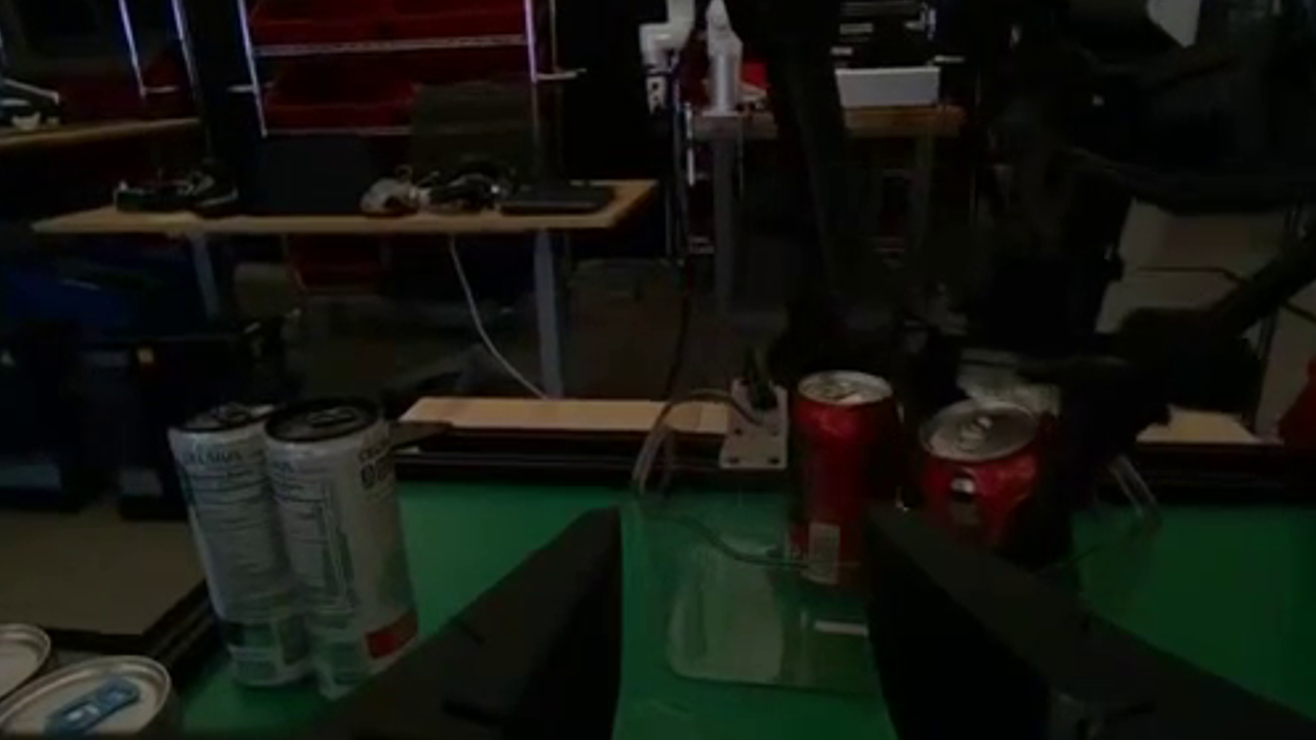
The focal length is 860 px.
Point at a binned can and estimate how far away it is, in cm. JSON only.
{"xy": [329, 434], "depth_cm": 39.9}
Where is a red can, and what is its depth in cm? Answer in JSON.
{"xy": [846, 403], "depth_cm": 47.0}
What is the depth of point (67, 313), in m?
2.707
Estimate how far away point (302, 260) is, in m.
3.367
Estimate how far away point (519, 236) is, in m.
2.588
